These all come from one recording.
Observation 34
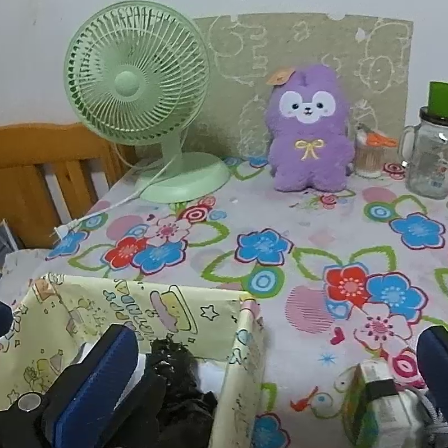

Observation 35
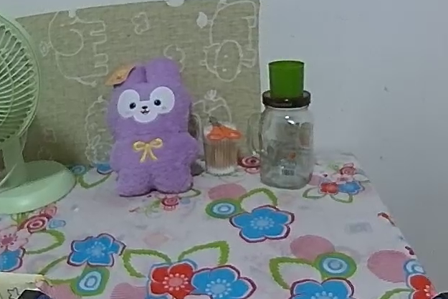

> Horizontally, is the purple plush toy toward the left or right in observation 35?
left
